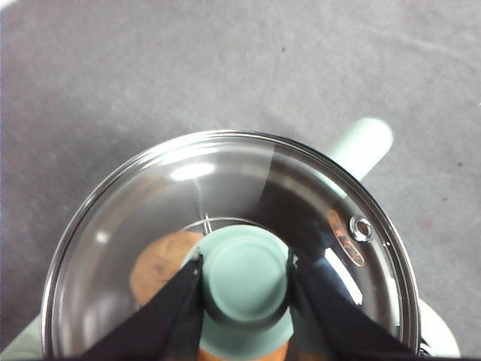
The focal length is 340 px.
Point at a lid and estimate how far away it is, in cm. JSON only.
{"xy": [196, 184], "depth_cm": 18.5}
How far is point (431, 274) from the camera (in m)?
0.328
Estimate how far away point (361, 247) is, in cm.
17.1
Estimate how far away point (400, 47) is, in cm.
44.7
